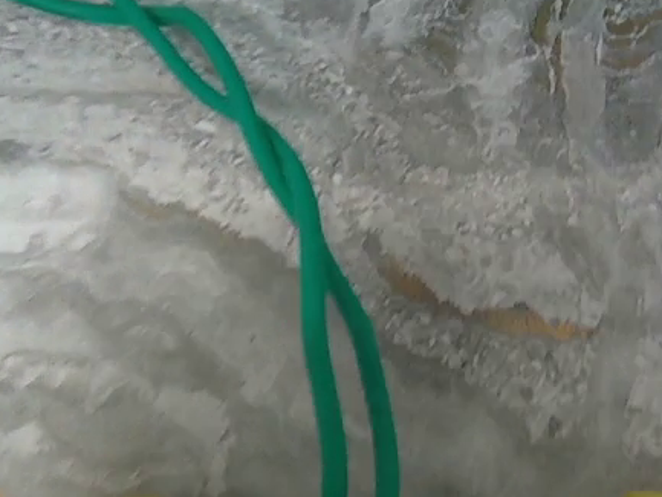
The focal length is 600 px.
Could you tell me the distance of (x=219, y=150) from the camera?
10.2 cm

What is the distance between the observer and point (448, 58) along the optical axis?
100 mm

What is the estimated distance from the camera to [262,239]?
99mm

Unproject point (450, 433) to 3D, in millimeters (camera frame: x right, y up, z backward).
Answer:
(19, -29, -92)

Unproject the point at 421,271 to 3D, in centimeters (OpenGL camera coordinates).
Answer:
(1.5, -0.4, -9.6)

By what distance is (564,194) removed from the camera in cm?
9.5

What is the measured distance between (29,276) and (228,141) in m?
0.04

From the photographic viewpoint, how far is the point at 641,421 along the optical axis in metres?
0.09

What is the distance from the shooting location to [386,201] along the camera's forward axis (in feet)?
0.32

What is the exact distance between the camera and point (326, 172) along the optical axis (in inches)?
3.93

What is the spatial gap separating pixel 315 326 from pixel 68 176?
4.9cm

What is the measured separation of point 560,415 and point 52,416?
0.269 feet

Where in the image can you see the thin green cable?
[311, 280]

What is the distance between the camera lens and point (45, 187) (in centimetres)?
10.5

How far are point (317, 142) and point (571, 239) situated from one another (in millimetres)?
44
